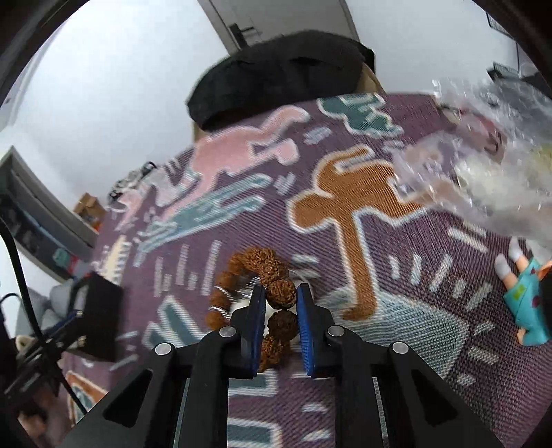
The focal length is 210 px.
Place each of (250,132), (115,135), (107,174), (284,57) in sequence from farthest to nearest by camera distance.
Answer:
(107,174), (115,135), (284,57), (250,132)

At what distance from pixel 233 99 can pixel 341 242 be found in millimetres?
451

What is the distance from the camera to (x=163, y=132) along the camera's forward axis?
1.380 m

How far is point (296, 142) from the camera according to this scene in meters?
0.279

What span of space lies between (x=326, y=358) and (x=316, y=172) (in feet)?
0.648

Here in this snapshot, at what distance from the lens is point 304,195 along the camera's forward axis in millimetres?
213

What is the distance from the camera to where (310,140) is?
0.270 meters

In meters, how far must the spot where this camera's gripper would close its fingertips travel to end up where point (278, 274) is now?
0.013

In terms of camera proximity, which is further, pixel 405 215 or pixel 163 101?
pixel 163 101

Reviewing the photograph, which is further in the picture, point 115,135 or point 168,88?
point 115,135

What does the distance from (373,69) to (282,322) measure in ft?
2.059

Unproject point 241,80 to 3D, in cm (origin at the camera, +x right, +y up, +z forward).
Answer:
(-9.3, 38.2, 41.0)

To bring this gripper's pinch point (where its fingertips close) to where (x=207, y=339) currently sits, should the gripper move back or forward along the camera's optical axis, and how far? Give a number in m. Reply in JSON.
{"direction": "back", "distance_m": 0.056}

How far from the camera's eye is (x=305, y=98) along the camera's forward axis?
1.281 feet

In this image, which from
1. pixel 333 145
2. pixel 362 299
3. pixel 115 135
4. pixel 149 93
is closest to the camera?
pixel 362 299

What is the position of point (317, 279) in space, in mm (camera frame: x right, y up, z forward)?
(29, -32, 158)

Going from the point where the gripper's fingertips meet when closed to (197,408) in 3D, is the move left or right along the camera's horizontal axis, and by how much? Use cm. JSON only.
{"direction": "left", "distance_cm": 2.4}

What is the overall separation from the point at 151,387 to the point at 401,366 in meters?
0.084

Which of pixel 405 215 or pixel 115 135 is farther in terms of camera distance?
pixel 115 135

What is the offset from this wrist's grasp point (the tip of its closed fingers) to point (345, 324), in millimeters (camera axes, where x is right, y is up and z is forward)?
(44, -22, 2)

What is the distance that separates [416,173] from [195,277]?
226 mm

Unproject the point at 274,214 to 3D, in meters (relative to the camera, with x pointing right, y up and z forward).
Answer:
(-0.005, 0.022, 0.212)

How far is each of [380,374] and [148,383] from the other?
8.5 cm

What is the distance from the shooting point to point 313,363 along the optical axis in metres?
0.067

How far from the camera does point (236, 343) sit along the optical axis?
0.076 m

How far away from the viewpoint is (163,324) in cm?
18.6

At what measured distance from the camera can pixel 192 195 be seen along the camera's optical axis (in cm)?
30.5
